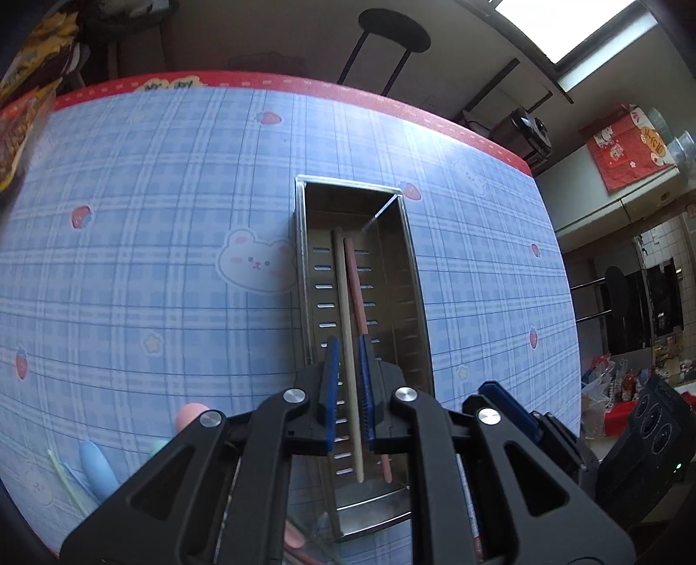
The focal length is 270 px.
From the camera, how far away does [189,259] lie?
0.187 metres

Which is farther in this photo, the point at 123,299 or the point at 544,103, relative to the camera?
the point at 544,103

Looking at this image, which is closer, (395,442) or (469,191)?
(395,442)

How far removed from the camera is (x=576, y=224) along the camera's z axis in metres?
1.207

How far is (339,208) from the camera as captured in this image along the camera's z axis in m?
0.238

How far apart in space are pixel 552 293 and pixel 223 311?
0.487 meters

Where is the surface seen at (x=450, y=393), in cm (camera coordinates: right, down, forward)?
(10.2, 11.4, 24.0)

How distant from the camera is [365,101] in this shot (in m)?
0.322

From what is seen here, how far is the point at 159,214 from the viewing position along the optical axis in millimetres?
184

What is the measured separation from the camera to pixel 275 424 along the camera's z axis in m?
0.064

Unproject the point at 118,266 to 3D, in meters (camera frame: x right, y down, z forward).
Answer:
(-0.187, -0.010, 0.160)

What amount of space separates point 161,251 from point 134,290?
0.039 m

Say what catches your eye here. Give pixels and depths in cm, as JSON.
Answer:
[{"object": "pink chopstick", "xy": [355, 283], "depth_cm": 22.7}, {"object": "steel tray", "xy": [416, 304], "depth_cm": 20.5}, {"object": "blue plaid tablecloth", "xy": [152, 261], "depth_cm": 17.4}, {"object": "cream chopstick", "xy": [346, 330], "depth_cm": 21.6}]

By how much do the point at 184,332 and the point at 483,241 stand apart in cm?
34.9

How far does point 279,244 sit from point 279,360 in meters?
0.094

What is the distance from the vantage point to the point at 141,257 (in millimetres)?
170

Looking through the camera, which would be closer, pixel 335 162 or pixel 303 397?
pixel 303 397

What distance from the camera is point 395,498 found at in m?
0.188
